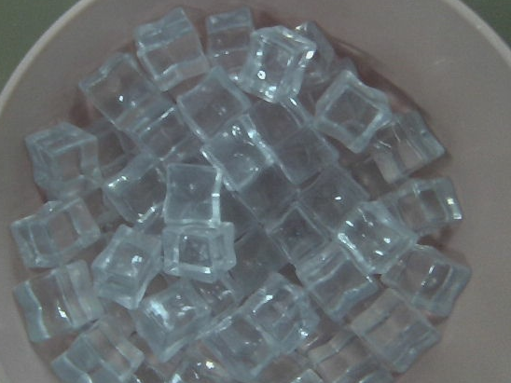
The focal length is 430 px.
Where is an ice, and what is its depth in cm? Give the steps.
Position in the image: (170, 52)
Opposite edges: (155, 21), (184, 79)
Apparent size = √((184 − 155)² + (79 − 21)²) = 65 px
Real size ≈ 2.5 cm
Distance from the camera = focal length × real size ÷ apparent size = 430 × 2.5 ÷ 65 = 16.5 cm
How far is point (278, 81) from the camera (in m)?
0.17
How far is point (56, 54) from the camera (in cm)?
15.9
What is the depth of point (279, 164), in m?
0.18
